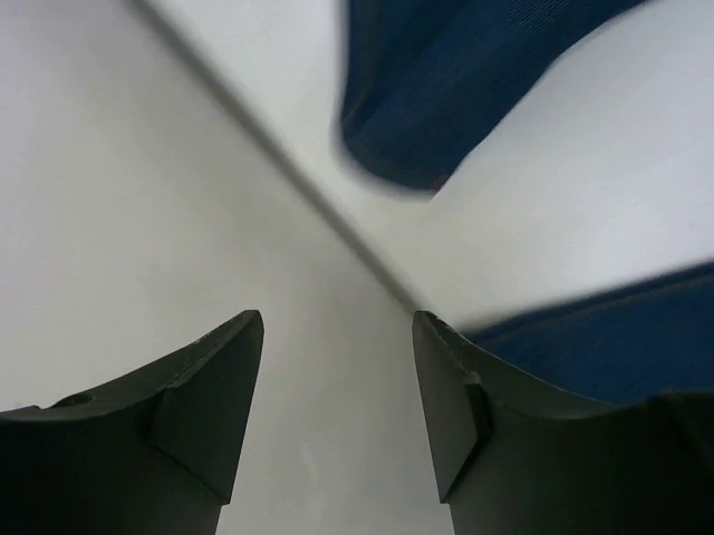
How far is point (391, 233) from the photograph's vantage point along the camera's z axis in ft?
0.85

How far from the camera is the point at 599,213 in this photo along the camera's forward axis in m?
0.20

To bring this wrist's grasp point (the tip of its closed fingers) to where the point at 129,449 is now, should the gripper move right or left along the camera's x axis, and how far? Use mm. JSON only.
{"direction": "left", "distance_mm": 28}

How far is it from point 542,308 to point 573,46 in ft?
0.43

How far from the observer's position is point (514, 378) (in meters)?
0.09

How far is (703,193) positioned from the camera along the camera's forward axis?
0.561 feet

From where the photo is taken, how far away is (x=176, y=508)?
0.08 m

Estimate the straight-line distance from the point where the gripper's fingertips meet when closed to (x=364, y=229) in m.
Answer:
0.13

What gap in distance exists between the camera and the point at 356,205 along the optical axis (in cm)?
26.0

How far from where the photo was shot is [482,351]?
10.3 cm

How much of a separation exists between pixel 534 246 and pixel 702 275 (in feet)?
0.23

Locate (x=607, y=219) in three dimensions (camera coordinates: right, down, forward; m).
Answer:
(0.117, -0.025, 0.195)

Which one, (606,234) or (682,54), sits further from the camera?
(606,234)

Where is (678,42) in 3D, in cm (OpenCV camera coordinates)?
(11.4, -8.0, 14.9)

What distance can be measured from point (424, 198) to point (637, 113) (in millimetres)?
101

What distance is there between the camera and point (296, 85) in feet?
0.76

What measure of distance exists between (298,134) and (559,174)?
0.14 metres

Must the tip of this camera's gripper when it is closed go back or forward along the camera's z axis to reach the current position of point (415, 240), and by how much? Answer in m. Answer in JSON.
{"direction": "forward", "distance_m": 0.105}

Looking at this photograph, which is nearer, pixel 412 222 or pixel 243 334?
pixel 243 334

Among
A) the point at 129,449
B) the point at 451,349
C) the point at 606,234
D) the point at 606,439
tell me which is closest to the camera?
the point at 606,439

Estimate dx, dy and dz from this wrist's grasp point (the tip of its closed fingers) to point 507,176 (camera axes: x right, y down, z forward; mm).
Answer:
(80, -63, 57)

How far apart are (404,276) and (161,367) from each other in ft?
0.64

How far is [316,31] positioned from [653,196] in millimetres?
169

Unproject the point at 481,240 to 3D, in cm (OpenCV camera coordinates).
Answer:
(7.1, -1.8, 23.3)

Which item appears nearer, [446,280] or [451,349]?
[451,349]

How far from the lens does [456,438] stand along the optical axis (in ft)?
0.30

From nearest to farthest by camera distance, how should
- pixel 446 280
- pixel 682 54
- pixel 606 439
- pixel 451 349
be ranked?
pixel 606 439 < pixel 451 349 < pixel 682 54 < pixel 446 280
